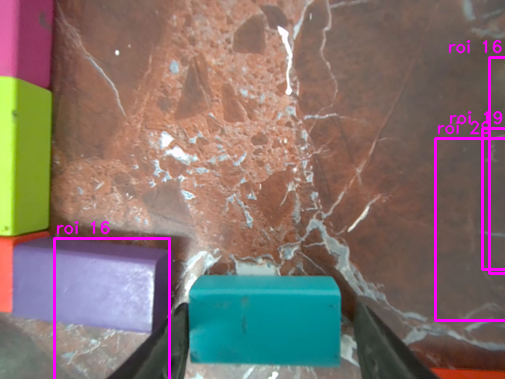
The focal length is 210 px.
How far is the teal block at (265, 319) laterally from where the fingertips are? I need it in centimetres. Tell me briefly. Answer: About 0.3 centimeters left.
